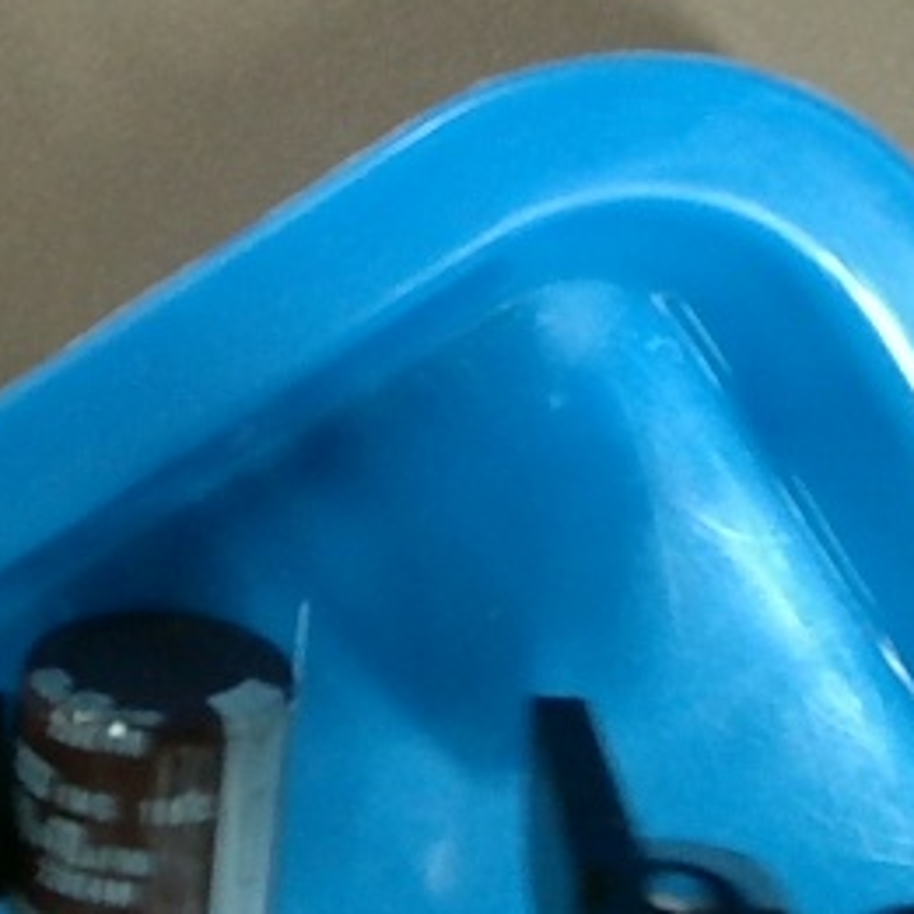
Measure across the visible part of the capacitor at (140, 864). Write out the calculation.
Physical size: about 2.6 cm
Edge pixels: (27, 854), (274, 877)
Apparent size = sqrt((274 - 27)^2 + (877 - 854)^2) = 248 px
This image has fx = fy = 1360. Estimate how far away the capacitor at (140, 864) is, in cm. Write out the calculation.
Distance from the camera = focal length * physical size / apparent size = 1360 * 2.6 / 248 = 14.3 cm
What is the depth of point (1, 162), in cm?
15.3
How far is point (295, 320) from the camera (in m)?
0.121
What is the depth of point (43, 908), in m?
0.137
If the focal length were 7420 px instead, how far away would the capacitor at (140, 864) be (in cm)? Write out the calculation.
Distance from the camera = focal length * physical size / apparent size = 7420 * 2.6 / 248 = 77.8 cm
